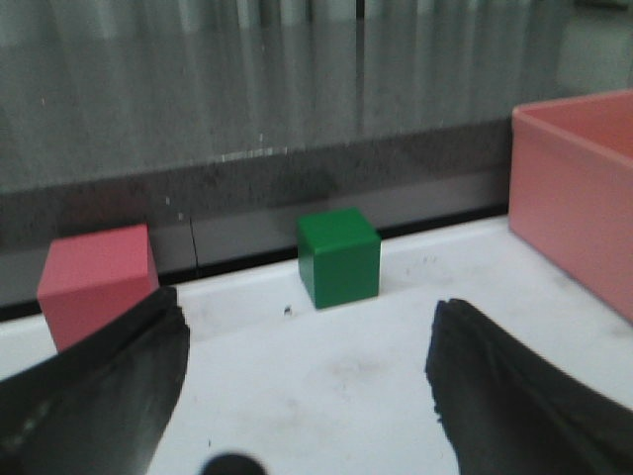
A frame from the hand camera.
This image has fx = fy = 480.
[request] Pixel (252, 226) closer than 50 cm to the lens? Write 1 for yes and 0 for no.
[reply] 1
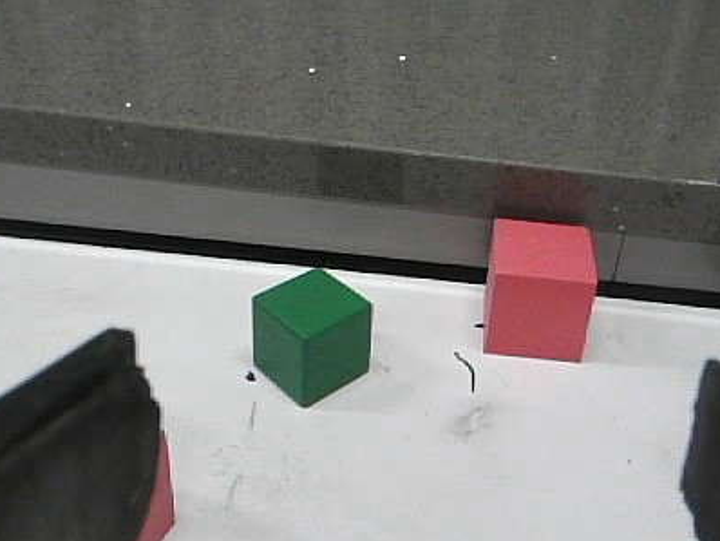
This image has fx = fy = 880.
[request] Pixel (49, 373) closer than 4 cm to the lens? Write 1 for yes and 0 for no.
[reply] 0
